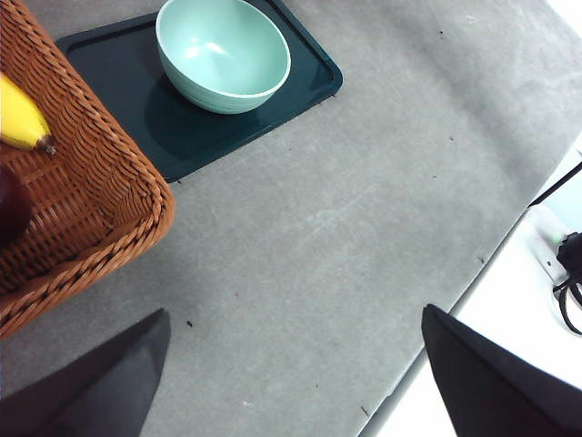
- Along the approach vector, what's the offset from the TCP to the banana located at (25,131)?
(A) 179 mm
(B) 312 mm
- (A) 179 mm
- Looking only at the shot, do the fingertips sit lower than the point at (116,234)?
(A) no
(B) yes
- (B) yes
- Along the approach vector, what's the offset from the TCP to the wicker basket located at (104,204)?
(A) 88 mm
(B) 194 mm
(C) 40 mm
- (B) 194 mm
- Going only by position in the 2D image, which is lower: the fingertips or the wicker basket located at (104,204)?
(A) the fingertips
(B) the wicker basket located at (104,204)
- (A) the fingertips
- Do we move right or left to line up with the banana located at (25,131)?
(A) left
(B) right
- (A) left
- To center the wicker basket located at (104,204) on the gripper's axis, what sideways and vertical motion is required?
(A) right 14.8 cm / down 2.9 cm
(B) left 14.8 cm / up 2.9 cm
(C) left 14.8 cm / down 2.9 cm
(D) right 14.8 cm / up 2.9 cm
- (C) left 14.8 cm / down 2.9 cm
